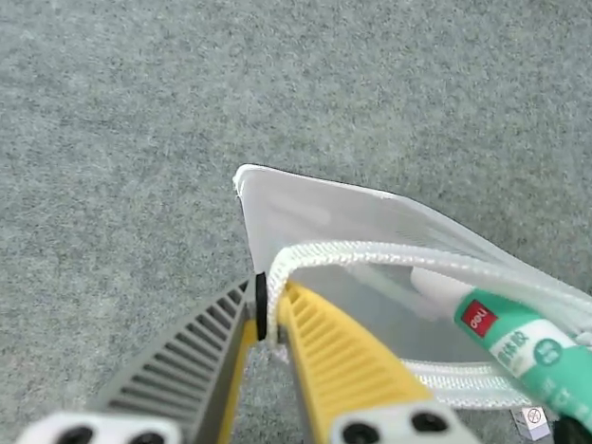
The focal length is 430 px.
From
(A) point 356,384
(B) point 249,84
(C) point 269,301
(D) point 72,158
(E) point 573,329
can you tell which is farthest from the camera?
(B) point 249,84

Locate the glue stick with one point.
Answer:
[534, 352]

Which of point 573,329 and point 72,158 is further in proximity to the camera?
point 72,158

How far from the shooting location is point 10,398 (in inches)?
10.55

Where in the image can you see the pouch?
(325, 214)

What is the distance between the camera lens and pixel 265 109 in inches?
12.82

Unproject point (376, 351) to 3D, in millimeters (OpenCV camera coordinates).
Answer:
(18, 30, 100)

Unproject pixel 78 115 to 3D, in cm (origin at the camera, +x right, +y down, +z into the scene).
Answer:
(-15.1, -7.4, 29.8)

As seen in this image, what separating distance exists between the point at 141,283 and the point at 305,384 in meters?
0.225

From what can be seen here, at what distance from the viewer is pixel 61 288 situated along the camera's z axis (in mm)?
282

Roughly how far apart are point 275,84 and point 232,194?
9.2cm

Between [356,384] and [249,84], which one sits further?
[249,84]

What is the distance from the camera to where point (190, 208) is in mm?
305

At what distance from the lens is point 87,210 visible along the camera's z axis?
29.1cm

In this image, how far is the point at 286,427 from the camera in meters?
0.301

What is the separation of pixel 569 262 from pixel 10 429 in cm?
42.6

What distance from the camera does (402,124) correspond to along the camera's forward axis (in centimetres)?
34.7

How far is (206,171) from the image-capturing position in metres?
0.311

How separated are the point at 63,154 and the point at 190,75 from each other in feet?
0.344
